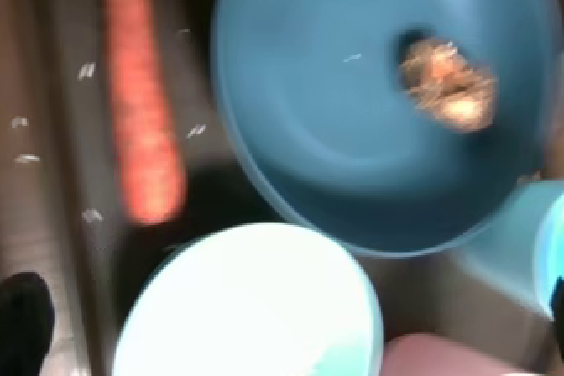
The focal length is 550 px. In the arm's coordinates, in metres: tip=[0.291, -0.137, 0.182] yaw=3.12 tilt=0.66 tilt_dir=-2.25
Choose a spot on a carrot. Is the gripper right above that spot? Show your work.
Carrot: at (146, 150)
Going straight down, the gripper lands at: (147, 199)
Gap right in the image ≈ -0.001 m
Gap up in the image ≈ 0.022 m
Image right, in the arm's axes = (cos(yaw), sin(yaw)) = (cos(3.12), sin(3.12)) = (-1.000, 0.022)
Image up, in the arm's axes = (-sin(yaw), cos(yaw)) = (-0.022, -1.000)
Move = gap right * image right + gap up * image up = -0.001 * (-1.000, 0.022) + 0.022 * (-0.022, -1.000) = (0.001, -0.022) m
New position = tip + move = (0.291, -0.137) + (0.001, -0.022) = (0.292, -0.159) m
Distance to move = sqrt(0.001^2 + (-0.022)^2) = 0.022 m
Lined up (within 0.02 m)? 0.022 >= 0.02, so no
